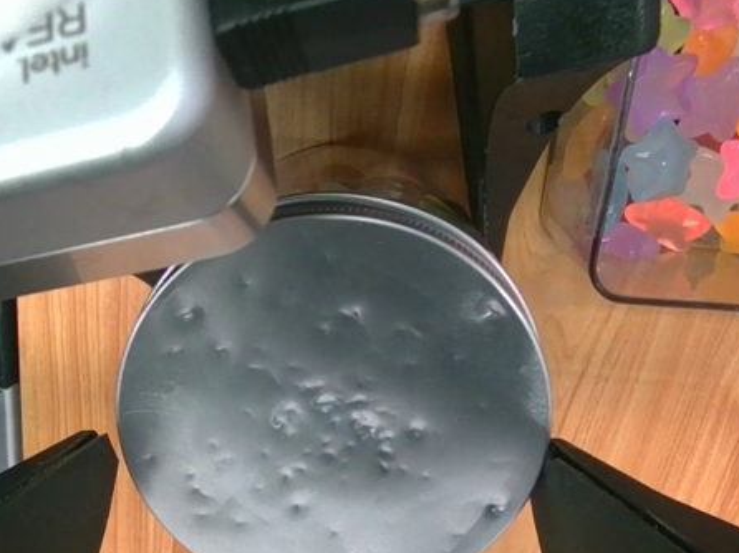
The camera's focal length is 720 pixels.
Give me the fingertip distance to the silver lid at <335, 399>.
0.8 inches

